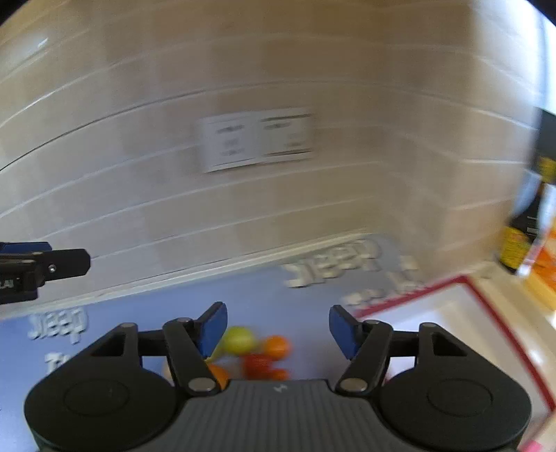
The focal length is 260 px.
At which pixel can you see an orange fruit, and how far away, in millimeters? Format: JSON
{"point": [277, 346], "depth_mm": 346}
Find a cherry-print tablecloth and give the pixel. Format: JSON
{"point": null}
